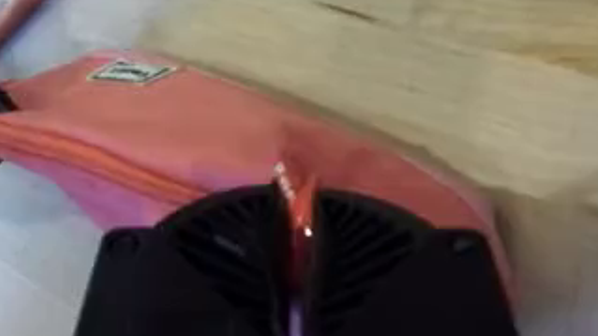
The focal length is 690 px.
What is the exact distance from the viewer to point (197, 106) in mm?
254

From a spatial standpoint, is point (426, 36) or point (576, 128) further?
point (426, 36)

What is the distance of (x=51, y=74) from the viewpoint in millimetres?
295

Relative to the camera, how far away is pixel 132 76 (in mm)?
282

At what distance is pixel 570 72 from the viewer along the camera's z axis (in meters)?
0.245

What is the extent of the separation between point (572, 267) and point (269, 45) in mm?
154

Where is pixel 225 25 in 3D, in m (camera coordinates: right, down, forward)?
(-0.034, -0.067, 0.316)

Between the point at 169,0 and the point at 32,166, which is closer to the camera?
the point at 32,166

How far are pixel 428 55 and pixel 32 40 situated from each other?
22.8cm

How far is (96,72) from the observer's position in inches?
11.34

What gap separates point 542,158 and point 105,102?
0.165 m

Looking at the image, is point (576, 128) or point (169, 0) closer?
point (576, 128)

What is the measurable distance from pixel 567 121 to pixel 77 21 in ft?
0.822

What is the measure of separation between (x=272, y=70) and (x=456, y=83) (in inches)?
3.27

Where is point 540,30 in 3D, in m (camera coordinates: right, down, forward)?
(0.088, -0.050, 0.250)

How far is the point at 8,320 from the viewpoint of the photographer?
383 millimetres

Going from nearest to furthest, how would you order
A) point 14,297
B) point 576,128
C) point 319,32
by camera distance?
1. point 576,128
2. point 319,32
3. point 14,297

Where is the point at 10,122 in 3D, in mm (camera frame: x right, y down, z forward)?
(-105, -16, 246)

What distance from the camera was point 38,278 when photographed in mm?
372

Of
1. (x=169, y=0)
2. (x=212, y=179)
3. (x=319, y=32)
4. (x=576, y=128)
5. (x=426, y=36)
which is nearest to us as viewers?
(x=212, y=179)

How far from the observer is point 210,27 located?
1.050 ft

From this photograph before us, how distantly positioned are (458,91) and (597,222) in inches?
2.69

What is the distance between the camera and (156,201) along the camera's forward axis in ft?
0.738
